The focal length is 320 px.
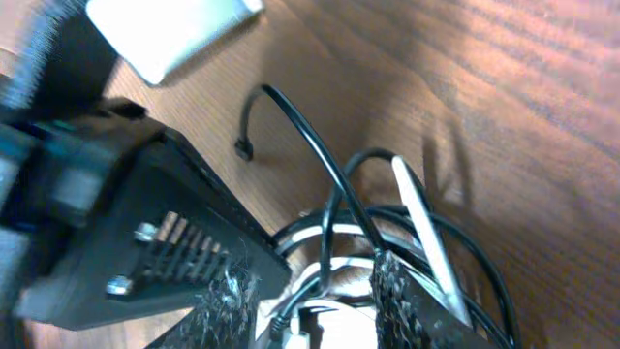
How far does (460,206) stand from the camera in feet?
0.445

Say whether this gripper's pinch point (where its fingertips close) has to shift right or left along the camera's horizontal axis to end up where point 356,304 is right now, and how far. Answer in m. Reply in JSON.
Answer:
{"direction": "right", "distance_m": 0.024}

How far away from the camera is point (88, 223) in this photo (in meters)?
0.089

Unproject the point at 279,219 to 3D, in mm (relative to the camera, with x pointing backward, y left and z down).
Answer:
(-185, 16, 27)

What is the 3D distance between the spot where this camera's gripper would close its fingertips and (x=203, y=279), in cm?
4.7

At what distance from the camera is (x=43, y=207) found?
74mm

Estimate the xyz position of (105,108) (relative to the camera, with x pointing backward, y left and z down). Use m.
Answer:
(-0.118, 0.076, -0.025)

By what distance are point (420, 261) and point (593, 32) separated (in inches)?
4.55

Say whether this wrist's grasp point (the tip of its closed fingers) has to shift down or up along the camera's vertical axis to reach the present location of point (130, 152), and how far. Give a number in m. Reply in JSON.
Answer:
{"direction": "up", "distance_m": 0.041}

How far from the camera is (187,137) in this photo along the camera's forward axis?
252 millimetres

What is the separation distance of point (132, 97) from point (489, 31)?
314mm

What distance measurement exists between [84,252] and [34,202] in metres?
0.026

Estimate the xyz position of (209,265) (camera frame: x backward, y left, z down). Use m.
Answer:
(-0.119, 0.037, 0.035)

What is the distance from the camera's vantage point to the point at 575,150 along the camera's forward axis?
12.0 centimetres

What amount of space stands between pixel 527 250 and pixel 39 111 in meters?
0.170

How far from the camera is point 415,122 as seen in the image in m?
0.156

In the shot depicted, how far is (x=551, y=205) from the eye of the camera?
0.119 m

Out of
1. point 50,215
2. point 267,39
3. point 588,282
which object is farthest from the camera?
point 267,39

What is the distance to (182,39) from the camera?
0.086 metres

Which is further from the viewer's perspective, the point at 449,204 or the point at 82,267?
the point at 449,204

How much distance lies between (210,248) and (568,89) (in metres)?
0.154

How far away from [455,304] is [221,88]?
213mm

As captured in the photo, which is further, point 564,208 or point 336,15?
point 336,15

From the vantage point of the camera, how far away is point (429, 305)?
0.213 feet

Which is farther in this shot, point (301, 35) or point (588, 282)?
point (301, 35)

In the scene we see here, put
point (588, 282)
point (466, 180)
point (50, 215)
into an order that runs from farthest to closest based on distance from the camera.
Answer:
point (466, 180), point (588, 282), point (50, 215)

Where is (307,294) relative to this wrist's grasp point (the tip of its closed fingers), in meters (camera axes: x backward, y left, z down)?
(-0.051, 0.000, 0.021)
